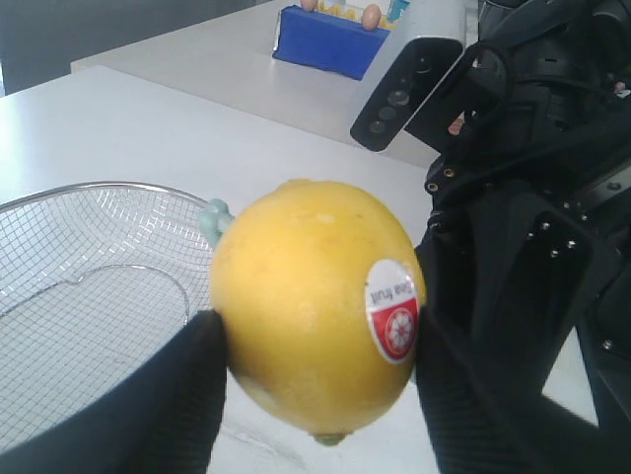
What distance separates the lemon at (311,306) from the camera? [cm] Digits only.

10.0

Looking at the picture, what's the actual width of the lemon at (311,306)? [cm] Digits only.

5.1

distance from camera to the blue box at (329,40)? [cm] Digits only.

106.1

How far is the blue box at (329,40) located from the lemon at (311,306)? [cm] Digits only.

104.1

